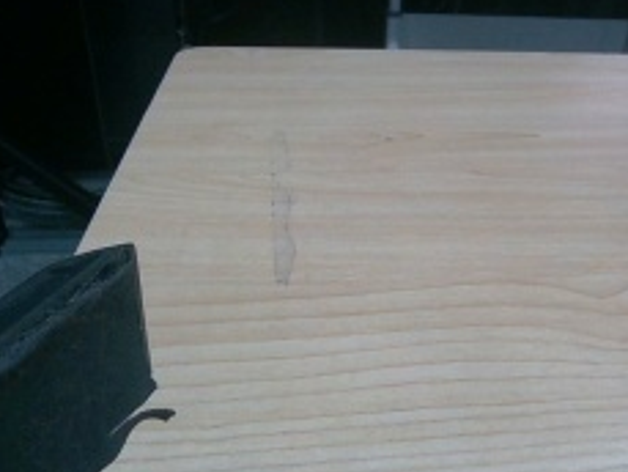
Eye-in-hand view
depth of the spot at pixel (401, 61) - 493 millimetres.
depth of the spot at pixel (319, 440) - 164 millimetres.
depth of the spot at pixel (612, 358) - 188 millimetres.
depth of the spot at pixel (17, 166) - 1317 millimetres.
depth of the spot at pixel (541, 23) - 1715 millimetres.
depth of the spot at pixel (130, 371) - 84 millimetres.
